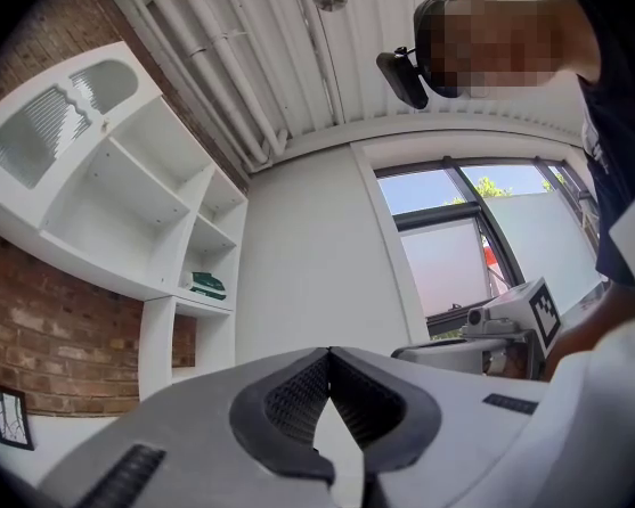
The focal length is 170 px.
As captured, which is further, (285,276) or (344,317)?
(285,276)

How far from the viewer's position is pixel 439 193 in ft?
4.90

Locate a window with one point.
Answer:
[475, 242]

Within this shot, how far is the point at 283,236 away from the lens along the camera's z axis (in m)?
1.28

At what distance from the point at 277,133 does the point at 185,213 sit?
1.50m

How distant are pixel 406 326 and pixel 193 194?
1.21m

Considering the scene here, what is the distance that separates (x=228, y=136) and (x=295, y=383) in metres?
1.73

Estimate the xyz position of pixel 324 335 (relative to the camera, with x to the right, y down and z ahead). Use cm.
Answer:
(3.4, 45.2, 89.4)

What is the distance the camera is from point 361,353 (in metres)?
0.09

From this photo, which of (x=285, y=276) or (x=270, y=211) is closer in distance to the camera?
(x=285, y=276)

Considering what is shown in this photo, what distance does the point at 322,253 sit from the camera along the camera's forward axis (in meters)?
1.12

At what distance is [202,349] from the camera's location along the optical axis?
658mm

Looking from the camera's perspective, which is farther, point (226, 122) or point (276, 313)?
point (226, 122)

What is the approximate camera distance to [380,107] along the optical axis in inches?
56.98

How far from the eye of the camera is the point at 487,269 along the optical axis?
3.687 feet

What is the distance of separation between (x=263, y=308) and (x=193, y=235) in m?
0.60

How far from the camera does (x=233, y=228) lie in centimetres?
93.3

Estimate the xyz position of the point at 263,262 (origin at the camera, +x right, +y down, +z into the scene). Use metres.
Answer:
(-0.389, 0.061, 1.224)
